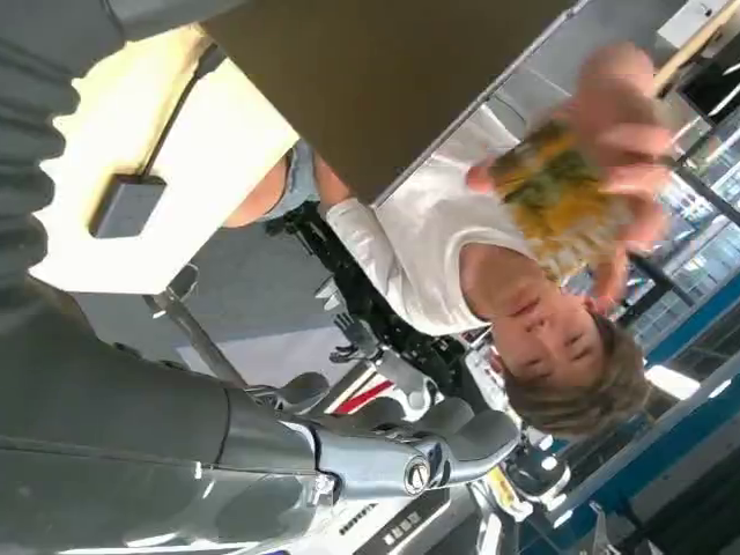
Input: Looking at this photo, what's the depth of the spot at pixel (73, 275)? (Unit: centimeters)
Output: About 51.3 cm.
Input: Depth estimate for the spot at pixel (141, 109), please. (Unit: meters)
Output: About 0.422 m.
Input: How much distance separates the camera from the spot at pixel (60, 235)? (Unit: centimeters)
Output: About 46.3 cm.
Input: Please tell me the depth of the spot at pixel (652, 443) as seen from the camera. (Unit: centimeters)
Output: About 352.7 cm.
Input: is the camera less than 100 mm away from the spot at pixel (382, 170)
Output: No.
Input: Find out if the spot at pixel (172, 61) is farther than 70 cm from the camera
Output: No.
